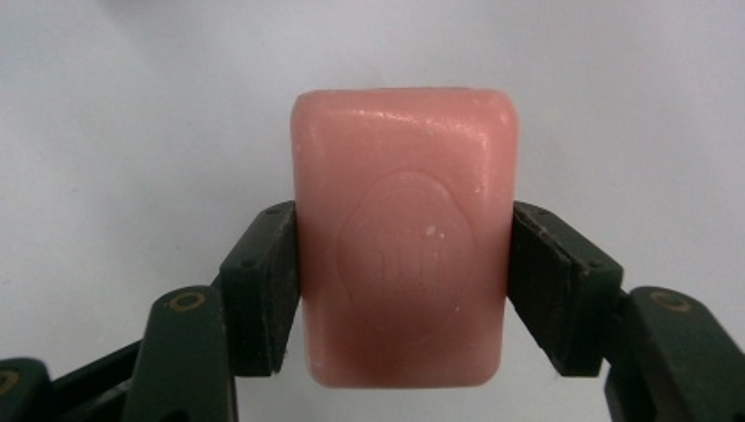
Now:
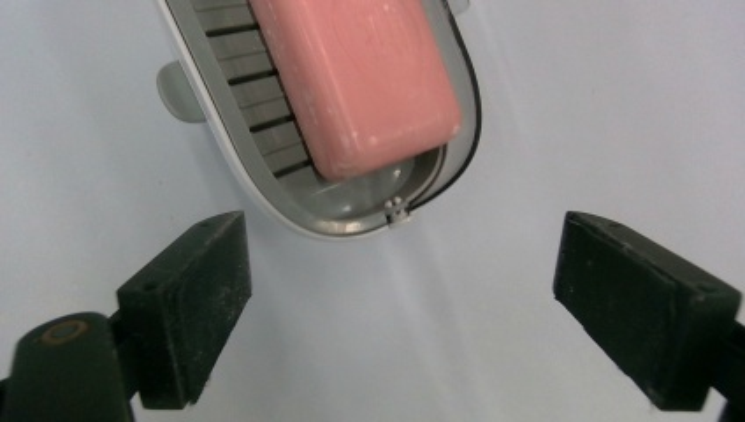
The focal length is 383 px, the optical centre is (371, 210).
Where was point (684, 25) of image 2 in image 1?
out of view
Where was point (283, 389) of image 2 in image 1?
[208, 194]
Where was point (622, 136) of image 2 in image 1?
out of view
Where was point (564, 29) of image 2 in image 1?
out of view
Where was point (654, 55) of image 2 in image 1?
out of view
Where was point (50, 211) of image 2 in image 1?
out of view
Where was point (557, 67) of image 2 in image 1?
out of view
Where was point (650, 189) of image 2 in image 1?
out of view
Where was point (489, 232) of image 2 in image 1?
out of view
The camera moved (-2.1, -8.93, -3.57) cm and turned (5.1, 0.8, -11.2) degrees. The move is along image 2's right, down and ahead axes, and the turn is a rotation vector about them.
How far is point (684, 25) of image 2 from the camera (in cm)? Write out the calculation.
Match in image 1: out of view, so can't triangulate
Depth by eye ≈ 18.8 cm
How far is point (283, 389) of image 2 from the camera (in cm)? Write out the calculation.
Match in image 1: (208, 194)
Lens distortion: small
Corrected for the turn = (208, 194) rotated by (-5.1, -0.8, 11.2) degrees = (205, 196)
Parallax in y = 196 − 389 = -193 px
Pixels from centre = 196 − 210 = -14 px
Depth = (focal length × move down − pixels from centre × move ahead) / parallax = (383 × (-8.93) − (-14) × (-3.57)) / (-193) = (-3420.19 − 49.98) / (-193) = -3470.17 / (-193) = 18.0 cm
